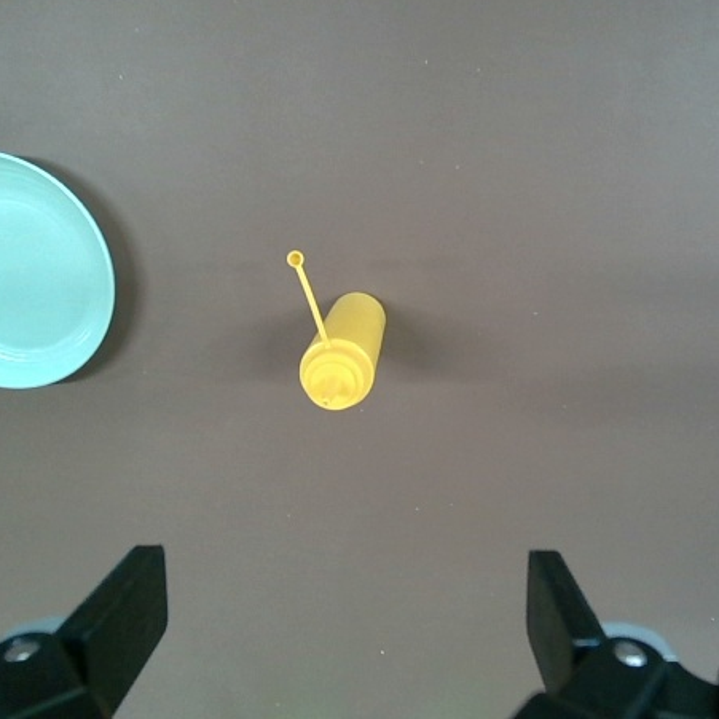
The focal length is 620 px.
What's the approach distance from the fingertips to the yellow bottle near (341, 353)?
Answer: 22.2 cm
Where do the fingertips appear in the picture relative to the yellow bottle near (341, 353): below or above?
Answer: below
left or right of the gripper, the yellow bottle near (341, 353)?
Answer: left
